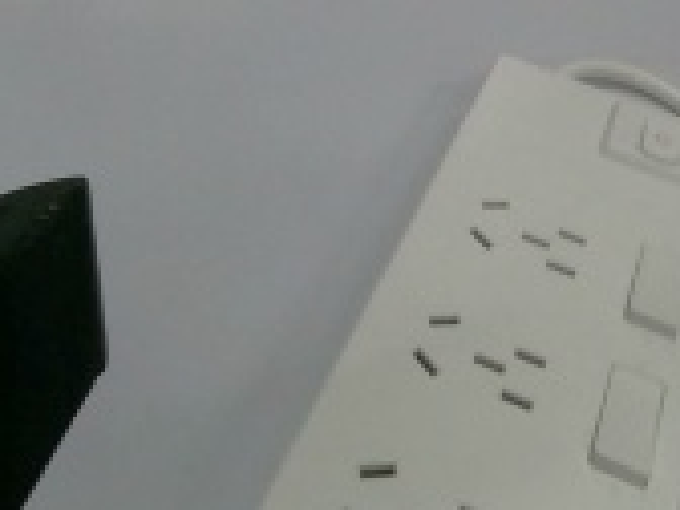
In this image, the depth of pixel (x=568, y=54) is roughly 34 centimeters.
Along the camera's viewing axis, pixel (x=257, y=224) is 27 centimeters out.
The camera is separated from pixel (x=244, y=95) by 30 centimeters.
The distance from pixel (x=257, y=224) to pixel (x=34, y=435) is 18 centimeters.
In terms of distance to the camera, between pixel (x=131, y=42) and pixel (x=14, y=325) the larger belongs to pixel (x=131, y=42).
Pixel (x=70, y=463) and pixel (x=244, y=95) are 14 centimeters apart.
